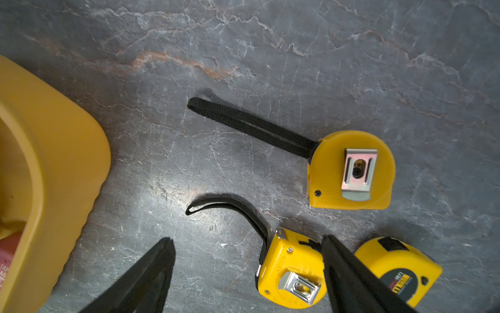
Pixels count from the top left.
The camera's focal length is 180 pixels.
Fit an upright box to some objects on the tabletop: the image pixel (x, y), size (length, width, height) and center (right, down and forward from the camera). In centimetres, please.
- yellow tape measure: [348, 170]; [15.5, 5.6, 3.3]; [2.6, 0.0, 13.7] cm

